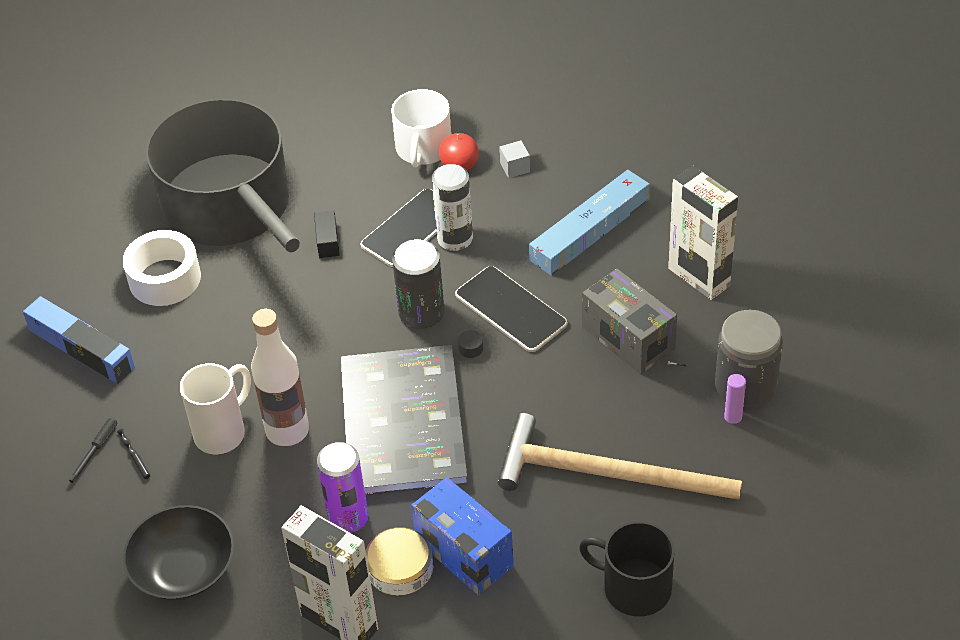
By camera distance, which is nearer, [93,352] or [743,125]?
[93,352]

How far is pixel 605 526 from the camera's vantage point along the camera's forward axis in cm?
233.5

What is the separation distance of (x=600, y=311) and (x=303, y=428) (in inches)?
17.19

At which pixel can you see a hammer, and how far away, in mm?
(601, 466), 2369 mm

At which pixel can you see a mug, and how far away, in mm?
(635, 567), 2288 mm

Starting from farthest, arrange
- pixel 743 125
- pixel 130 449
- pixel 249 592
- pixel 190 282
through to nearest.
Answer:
pixel 743 125
pixel 190 282
pixel 130 449
pixel 249 592

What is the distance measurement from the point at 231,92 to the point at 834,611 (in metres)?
1.301

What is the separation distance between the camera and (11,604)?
2298 millimetres

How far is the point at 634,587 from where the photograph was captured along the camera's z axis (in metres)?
2.196

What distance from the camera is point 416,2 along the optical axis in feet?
9.980

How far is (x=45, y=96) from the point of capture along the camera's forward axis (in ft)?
9.607

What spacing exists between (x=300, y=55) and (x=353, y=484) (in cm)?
95.6

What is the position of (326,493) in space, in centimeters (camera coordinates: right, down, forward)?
(-19.4, 21.9, 228.6)

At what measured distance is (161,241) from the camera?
2.649 m

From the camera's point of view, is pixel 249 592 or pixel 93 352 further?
pixel 93 352

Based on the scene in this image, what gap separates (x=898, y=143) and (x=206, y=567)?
123.9 cm

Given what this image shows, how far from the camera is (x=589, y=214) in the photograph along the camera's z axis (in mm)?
2650

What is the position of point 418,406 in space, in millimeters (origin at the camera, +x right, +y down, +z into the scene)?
(-83, 117, 2455)

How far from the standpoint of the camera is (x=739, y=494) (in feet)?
7.671
